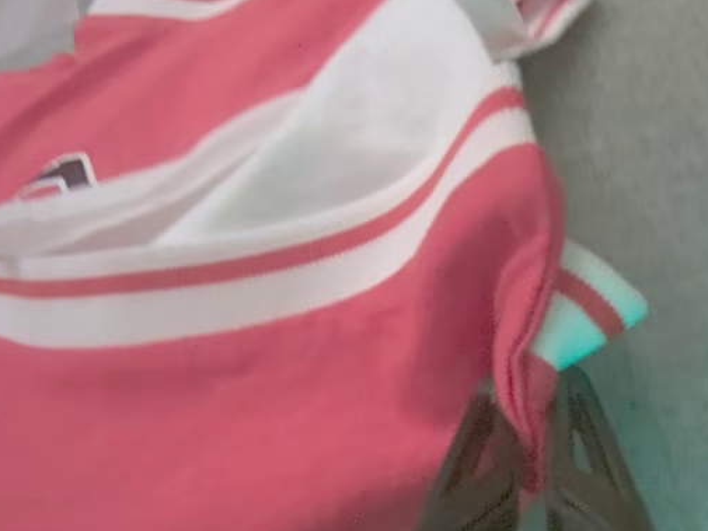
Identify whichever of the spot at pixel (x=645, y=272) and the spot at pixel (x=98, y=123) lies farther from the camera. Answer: the spot at pixel (x=98, y=123)
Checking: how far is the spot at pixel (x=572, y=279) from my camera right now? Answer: 100 mm
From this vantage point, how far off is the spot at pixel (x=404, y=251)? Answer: 127 mm
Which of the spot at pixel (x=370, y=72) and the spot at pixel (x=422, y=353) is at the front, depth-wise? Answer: the spot at pixel (x=422, y=353)
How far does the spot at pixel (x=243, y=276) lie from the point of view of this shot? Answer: 141 mm
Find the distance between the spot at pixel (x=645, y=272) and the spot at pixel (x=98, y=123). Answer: 171 mm
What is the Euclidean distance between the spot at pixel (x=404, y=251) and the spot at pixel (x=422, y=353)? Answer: 23 mm
